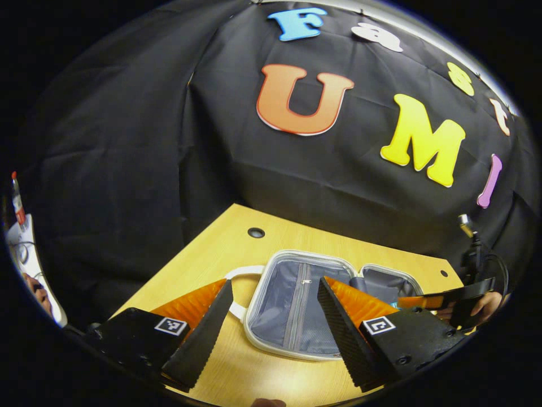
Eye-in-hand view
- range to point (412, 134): 0.404 metres.
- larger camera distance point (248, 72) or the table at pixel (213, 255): Point (248, 72).
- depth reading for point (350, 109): 0.443 metres.
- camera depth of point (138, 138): 0.400 metres.
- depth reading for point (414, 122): 0.387 metres.
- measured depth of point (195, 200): 0.669 metres.
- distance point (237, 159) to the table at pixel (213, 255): 0.365 metres.
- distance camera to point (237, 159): 0.582 metres.
